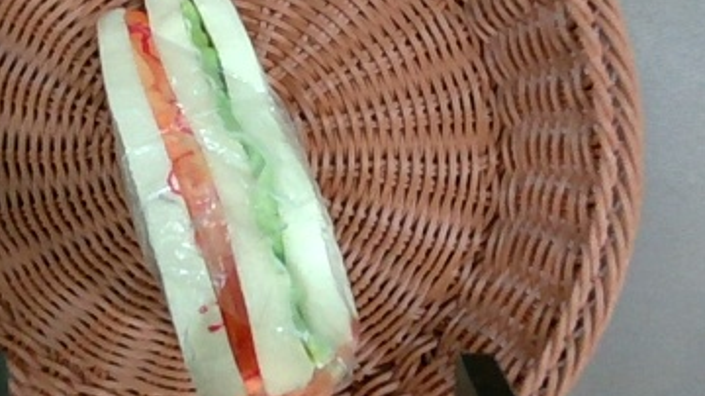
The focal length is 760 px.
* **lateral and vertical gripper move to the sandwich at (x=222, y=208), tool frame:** 0.8 cm left; 2.0 cm up
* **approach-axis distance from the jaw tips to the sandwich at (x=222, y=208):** 5.3 cm
